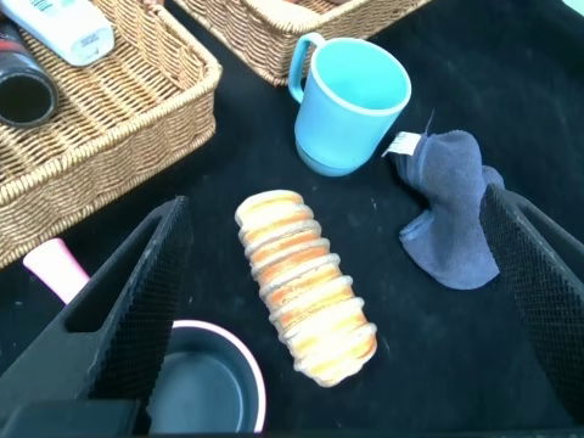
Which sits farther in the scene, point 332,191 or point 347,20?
point 347,20

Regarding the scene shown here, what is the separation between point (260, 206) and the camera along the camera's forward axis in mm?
291

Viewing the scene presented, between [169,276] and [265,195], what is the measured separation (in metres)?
0.199

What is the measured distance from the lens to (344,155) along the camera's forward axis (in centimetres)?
32.9

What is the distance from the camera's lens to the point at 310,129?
32.2 cm

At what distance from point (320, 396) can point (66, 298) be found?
0.170 m

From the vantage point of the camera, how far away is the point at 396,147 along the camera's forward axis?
0.354 metres

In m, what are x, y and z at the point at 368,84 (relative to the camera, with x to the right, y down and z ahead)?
(0.064, -0.113, 0.327)

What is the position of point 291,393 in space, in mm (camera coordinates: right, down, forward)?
(0, 118, 266)

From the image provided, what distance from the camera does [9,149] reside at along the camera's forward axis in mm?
303

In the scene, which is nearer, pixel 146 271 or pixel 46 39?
pixel 146 271

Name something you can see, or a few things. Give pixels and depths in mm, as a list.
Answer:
- striped bread roll [305,286]: 266 mm

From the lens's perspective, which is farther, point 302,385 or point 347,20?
point 347,20

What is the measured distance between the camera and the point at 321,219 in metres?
0.335

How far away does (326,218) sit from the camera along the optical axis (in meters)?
0.337

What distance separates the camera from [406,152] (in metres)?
0.350

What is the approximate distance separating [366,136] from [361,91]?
0.167ft

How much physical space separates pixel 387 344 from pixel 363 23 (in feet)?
1.141
